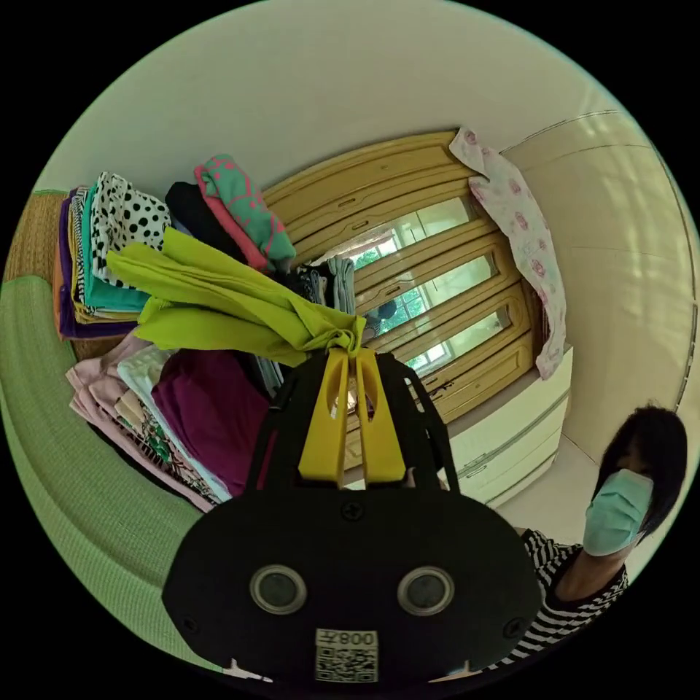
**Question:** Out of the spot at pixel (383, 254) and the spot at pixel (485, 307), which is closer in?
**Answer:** the spot at pixel (383, 254)

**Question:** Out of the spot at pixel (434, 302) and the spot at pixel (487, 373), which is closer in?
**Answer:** the spot at pixel (434, 302)

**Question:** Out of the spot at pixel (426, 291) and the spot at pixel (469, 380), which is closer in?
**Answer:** the spot at pixel (426, 291)

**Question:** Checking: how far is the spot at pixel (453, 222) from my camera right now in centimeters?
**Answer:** 101.1 cm

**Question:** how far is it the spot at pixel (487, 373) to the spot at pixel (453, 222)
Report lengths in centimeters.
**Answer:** 112.3 cm

